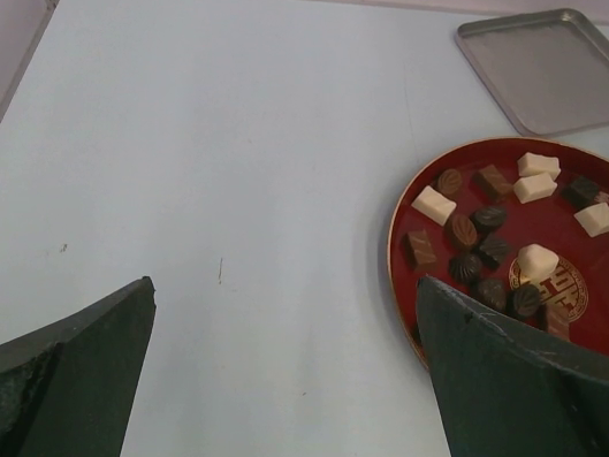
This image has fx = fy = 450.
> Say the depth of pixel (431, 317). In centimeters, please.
Somewhere near 13.5 centimeters.
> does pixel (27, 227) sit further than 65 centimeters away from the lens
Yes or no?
no
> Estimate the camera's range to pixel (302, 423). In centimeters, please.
Its depth is about 33.4 centimeters.
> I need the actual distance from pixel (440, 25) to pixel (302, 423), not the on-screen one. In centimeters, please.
Looks like 50.7 centimeters.
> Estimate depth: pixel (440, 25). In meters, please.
Around 0.582 meters.
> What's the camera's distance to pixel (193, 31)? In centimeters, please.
54.1 centimeters.
